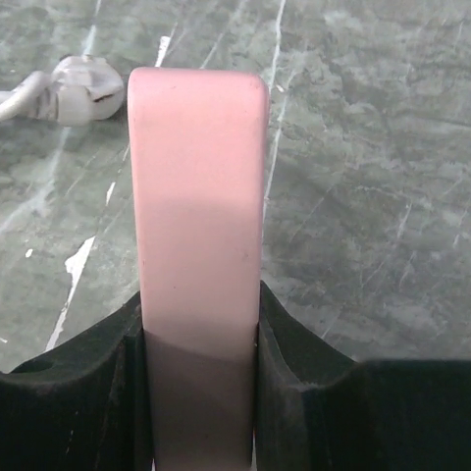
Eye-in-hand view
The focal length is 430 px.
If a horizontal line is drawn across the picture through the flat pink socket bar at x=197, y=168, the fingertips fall below it.
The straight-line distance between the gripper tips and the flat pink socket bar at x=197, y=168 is 7.1cm.
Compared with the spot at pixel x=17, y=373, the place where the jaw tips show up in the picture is higher.
